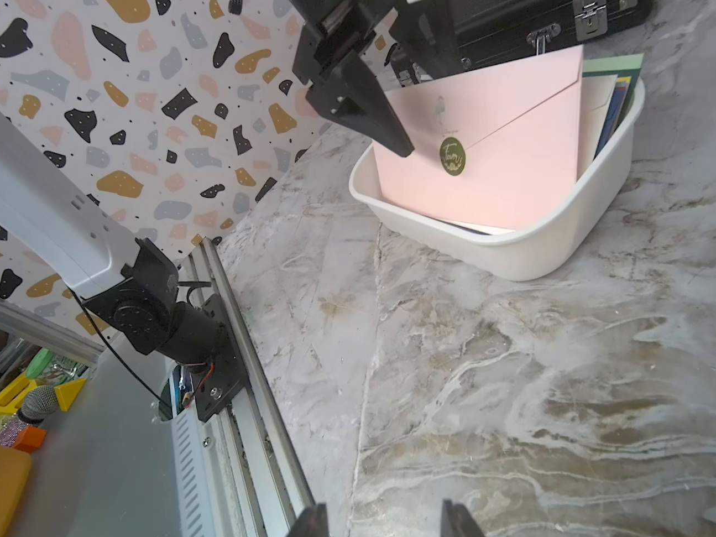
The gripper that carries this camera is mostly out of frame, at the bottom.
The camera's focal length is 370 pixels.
> How far is the round green seal sticker from the tool's pointing line, up or down, in the wrist camera image?
6.0 cm up.
> Say how far the tool tip is from the pink envelope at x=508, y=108.
27.2 cm.
> how far do I still have to push forward to be even with the round green seal sticker
28.3 cm.
> How big is the sideways gap from the hand to the white box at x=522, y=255, and which way?
9.3 cm to the right.
